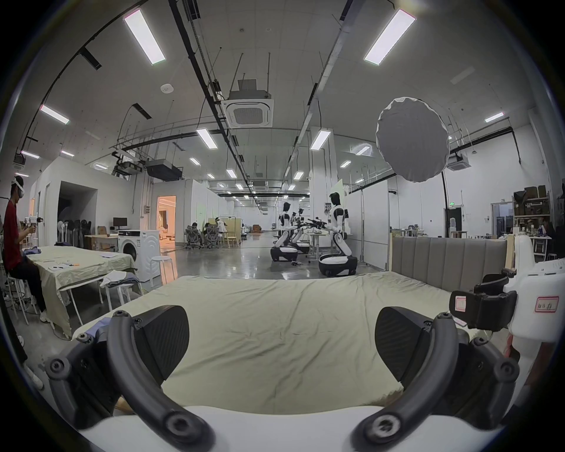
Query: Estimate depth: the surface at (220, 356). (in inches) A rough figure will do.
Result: 17 inches.
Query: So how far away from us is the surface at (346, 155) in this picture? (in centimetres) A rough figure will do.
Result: Looks like 831 centimetres.
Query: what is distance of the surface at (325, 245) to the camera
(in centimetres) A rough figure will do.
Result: 606 centimetres from the camera.
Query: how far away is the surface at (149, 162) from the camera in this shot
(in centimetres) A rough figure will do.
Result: Roughly 517 centimetres.
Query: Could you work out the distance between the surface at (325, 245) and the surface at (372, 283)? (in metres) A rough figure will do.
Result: I'd say 5.02 metres.
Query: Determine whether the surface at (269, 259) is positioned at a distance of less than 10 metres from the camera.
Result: Yes.
